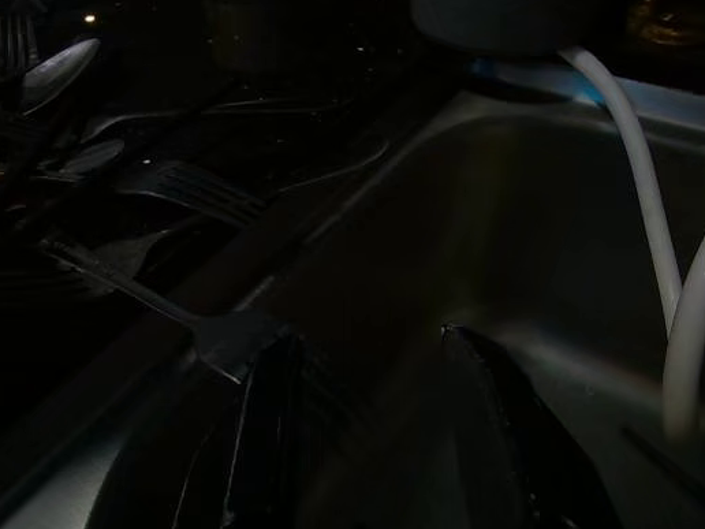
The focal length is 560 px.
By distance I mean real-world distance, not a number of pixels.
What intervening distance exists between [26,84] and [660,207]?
0.335 m

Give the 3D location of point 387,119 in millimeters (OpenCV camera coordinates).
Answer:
(18, -75, 287)

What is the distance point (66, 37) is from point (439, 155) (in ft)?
0.781

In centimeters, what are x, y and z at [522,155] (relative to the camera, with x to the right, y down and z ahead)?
(10.1, -6.5, 33.3)

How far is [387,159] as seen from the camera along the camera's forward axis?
28.8cm

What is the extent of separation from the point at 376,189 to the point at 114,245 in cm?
13.6

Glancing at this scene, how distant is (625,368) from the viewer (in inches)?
15.39

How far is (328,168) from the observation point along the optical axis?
0.835ft

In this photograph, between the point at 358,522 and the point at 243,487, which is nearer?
the point at 243,487

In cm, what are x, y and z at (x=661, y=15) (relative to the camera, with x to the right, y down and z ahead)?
(17.2, -13.9, 31.5)

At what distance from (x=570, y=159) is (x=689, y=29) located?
9.1cm

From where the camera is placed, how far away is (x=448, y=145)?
1.060 ft

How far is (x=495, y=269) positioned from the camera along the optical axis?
0.377 metres

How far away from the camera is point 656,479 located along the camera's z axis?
0.367 metres

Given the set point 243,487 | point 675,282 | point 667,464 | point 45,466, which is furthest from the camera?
point 667,464

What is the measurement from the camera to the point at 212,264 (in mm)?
211

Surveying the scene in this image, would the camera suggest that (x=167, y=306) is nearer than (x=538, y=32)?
Yes

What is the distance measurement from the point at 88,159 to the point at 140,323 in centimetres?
8.3

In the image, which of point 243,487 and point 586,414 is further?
point 586,414

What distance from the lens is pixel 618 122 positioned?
305 millimetres

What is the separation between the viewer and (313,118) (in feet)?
0.861

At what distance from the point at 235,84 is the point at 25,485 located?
0.204m

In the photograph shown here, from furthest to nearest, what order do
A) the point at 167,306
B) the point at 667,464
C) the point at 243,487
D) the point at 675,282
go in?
the point at 667,464 → the point at 675,282 → the point at 167,306 → the point at 243,487
